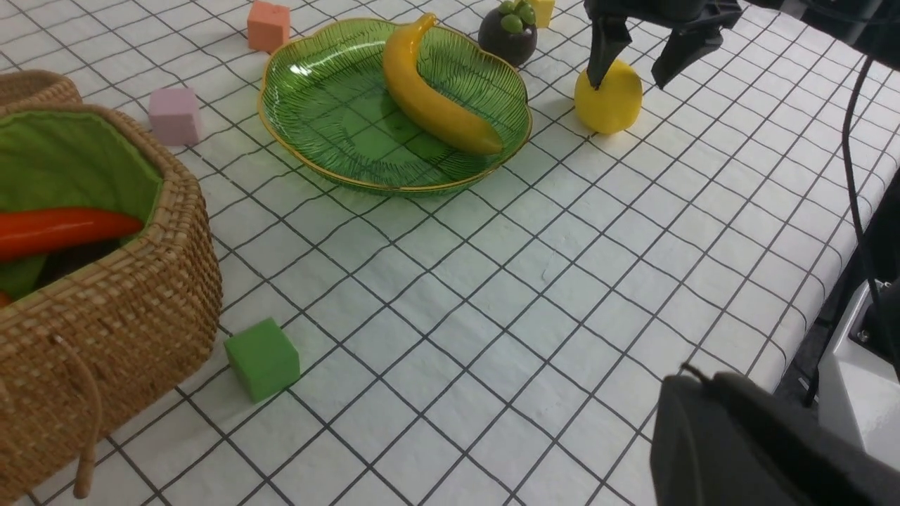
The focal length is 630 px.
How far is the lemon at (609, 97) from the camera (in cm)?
62.1
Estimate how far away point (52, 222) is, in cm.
40.0
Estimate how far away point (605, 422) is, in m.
0.460
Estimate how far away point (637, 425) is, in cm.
46.2
